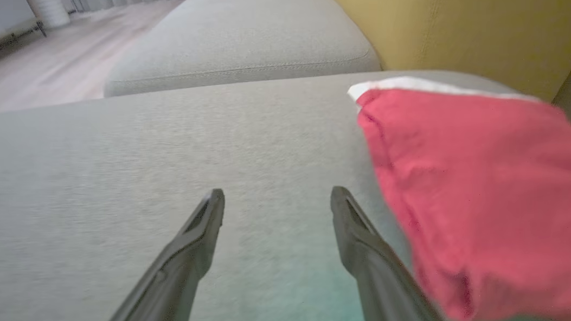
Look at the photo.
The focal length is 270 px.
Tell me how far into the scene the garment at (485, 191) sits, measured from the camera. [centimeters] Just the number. 12.8
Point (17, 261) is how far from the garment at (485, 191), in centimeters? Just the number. 26.4
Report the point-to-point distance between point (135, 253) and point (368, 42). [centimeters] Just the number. 55.9
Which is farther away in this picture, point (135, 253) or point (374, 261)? point (135, 253)
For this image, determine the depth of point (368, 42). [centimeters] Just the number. 55.3
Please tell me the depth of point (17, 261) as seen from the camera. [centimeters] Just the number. 14.7
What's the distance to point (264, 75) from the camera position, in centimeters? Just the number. 49.0
